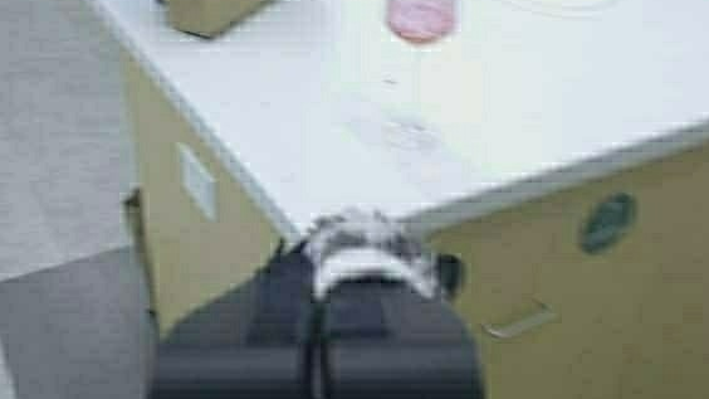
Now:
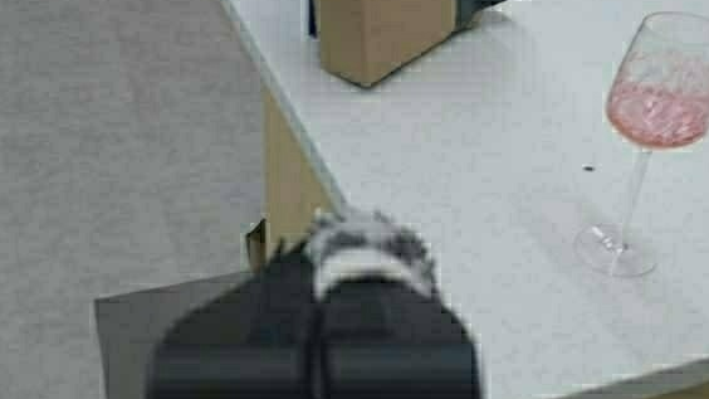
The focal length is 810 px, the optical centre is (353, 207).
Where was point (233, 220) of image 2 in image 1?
[108, 203]
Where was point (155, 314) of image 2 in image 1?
[43, 292]
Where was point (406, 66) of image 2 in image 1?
[243, 18]
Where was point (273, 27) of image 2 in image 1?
[126, 1]
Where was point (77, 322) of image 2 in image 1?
out of view
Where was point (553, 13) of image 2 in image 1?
out of view
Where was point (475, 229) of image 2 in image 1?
[305, 129]
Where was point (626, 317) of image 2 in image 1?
[418, 173]
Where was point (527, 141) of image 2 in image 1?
[343, 67]
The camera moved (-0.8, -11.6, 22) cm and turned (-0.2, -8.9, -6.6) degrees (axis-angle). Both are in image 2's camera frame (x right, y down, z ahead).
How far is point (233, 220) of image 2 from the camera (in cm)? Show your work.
In image 1: (108, 203)
Lens distortion: small
With the camera's turn undone = (108, 203) rotated by (0.2, 8.9, 6.6) degrees = (242, 180)
Parallax in y = 180 - 220 = -40 px
Pixels from centre = 180 - 207 = -27 px
Depth = (focal length * move down - pixels from centre * move ahead) / parallax = (810 * (-11.6) - (-27) * 22) / (-40) = (-9396 - (-594)) / (-40) = -8802 / (-40) = 220.1 cm
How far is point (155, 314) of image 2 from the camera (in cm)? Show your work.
In image 1: (43, 292)
Lens distortion: small
With the camera's turn undone = (43, 292) rotated by (0.2, 8.9, 6.6) degrees = (173, 258)
Parallax in y = 258 - 314 = -56 px
Pixels from centre = 258 - 207 = 51 px
Depth = (focal length * move down - pixels from centre * move ahead) / parallax = (810 * (-11.6) - 51 * 22) / (-56) = (-9396 - 1122) / (-56) = -10518 / (-56) = 187.8 cm
